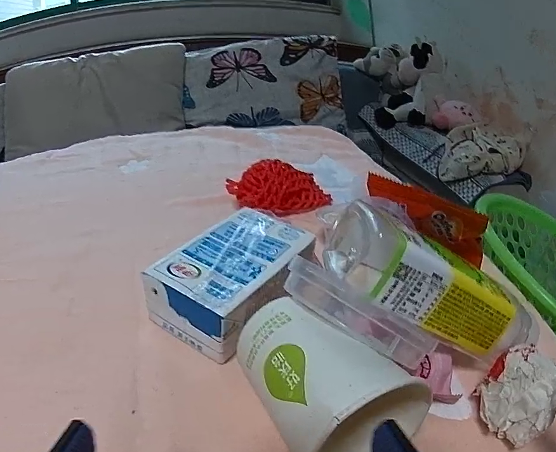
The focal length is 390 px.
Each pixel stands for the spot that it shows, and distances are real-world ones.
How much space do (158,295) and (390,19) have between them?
67.15 inches

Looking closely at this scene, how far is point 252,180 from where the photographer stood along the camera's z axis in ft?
1.189

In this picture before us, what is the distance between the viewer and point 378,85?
1.476 metres

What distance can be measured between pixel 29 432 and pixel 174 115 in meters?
1.124

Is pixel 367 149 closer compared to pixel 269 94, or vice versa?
pixel 269 94

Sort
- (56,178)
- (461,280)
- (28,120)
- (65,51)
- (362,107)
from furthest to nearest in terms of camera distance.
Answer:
(65,51), (362,107), (28,120), (56,178), (461,280)

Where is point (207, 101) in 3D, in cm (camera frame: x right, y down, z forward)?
(-20.9, -40.2, 118.5)

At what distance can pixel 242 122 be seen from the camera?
1.217 m

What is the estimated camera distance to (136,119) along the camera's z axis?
43.77 inches

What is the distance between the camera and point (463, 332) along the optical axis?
200 mm

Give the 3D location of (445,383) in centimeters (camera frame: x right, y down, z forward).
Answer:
(10.3, 8.8, 20.5)

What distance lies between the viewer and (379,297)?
183 mm

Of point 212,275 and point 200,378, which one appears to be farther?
point 212,275

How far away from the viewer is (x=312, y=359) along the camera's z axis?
153 mm

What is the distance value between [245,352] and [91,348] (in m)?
0.109

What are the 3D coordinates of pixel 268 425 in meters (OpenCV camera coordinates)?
(-0.003, 0.103, 0.185)

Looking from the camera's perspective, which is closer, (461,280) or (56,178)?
(461,280)

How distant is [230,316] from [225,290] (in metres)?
0.017

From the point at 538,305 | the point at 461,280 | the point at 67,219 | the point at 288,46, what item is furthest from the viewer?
the point at 288,46

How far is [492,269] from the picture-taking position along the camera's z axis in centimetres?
33.3

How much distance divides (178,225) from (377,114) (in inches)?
48.80

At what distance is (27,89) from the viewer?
100.2 centimetres

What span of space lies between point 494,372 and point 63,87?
125.4 cm
